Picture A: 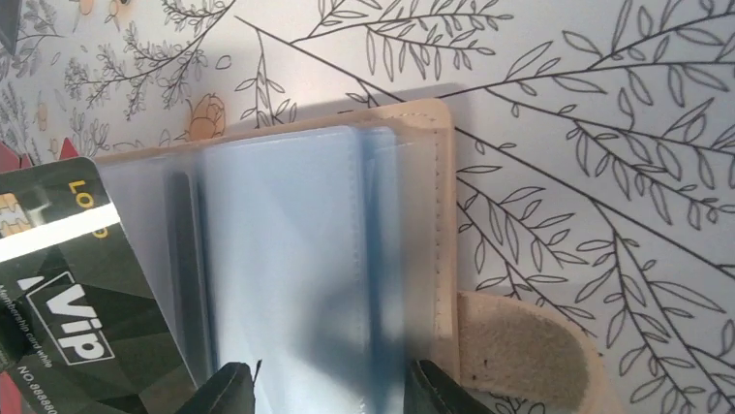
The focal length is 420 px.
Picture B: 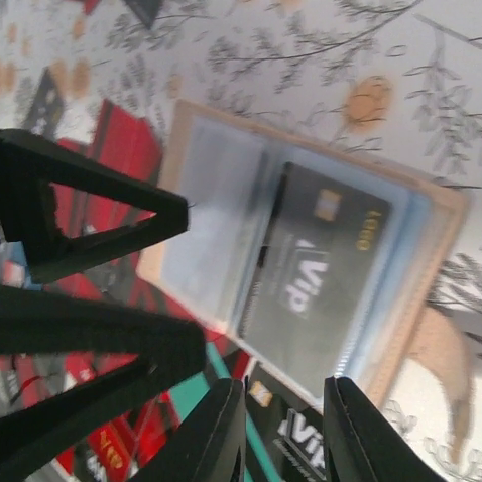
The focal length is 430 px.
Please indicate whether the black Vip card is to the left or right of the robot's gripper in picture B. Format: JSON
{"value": "right"}

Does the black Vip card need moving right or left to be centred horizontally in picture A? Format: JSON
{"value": "right"}

